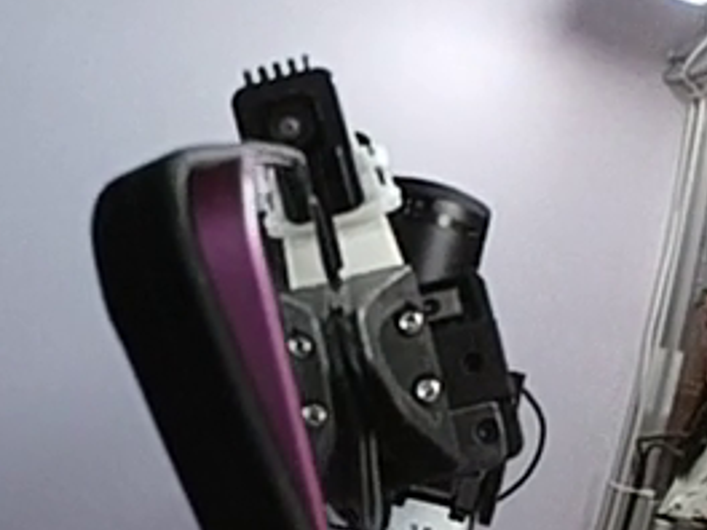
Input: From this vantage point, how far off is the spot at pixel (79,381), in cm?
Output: Roughly 75.1 centimeters
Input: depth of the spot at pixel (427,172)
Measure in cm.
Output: Roughly 78.7 centimeters
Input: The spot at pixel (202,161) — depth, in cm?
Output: Roughly 10.1 centimeters
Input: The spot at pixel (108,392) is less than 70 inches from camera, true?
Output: Yes
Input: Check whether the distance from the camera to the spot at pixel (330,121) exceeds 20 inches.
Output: No
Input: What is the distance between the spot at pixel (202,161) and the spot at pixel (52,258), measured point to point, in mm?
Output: Roughly 692 millimeters
